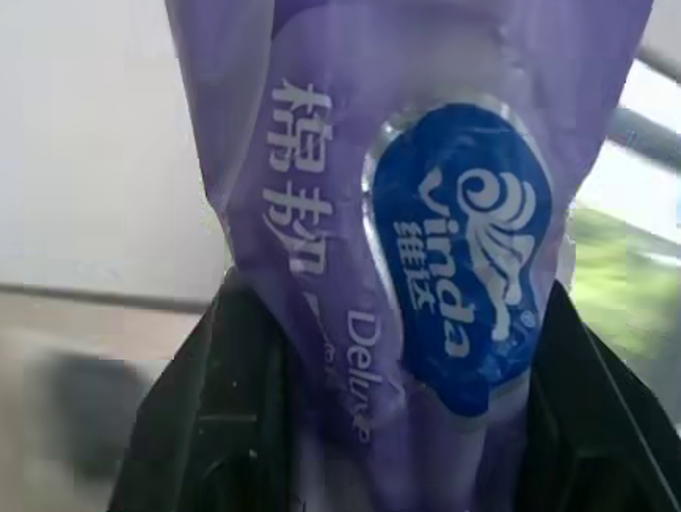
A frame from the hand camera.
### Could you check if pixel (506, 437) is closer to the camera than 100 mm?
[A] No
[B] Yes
B

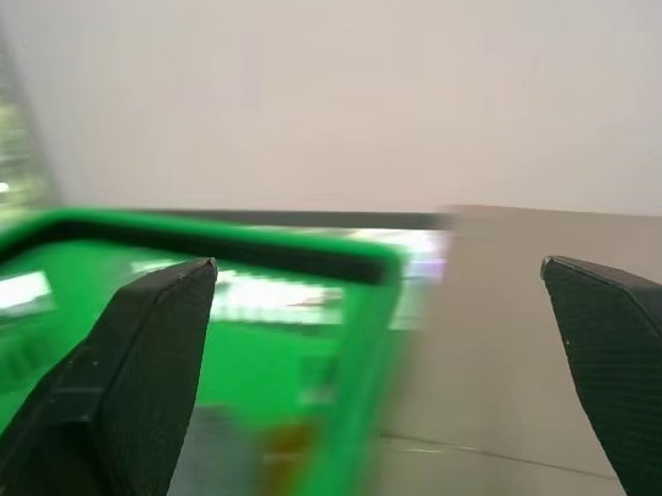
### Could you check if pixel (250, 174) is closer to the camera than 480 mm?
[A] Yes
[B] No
B

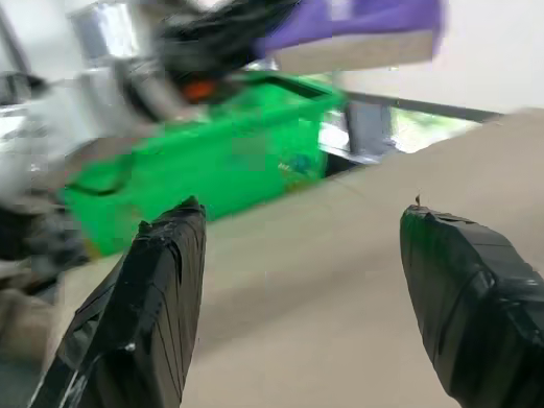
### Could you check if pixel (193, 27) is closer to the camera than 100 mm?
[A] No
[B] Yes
A

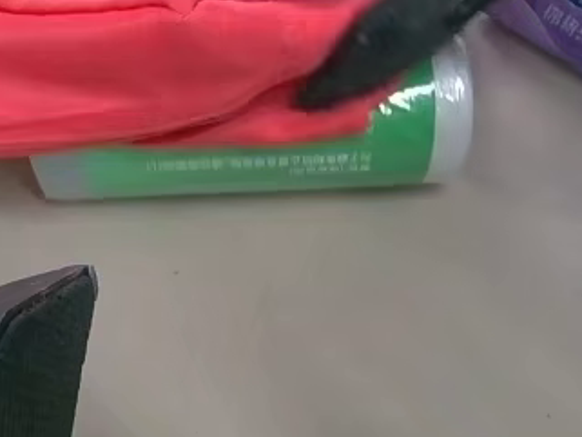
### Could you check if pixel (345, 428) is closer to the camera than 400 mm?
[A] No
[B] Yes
B

